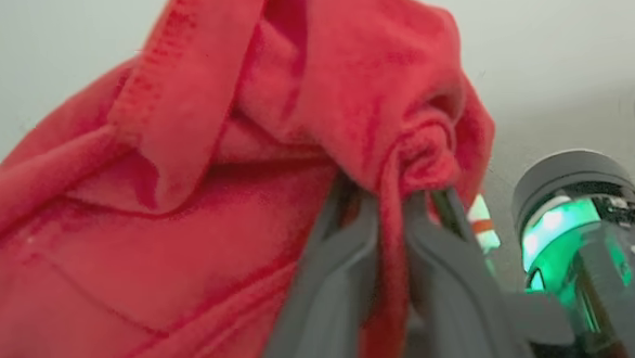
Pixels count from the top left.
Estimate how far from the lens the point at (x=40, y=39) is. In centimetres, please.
It's 50 centimetres away.
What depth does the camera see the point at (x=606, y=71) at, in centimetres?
The point at (x=606, y=71) sits about 92 centimetres away.
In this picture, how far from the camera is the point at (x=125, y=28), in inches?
That's 21 inches.
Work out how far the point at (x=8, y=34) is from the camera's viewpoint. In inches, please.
Looks like 19 inches.
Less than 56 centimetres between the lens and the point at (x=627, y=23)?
No.
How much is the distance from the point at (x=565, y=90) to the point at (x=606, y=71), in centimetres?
The distance is about 11 centimetres.
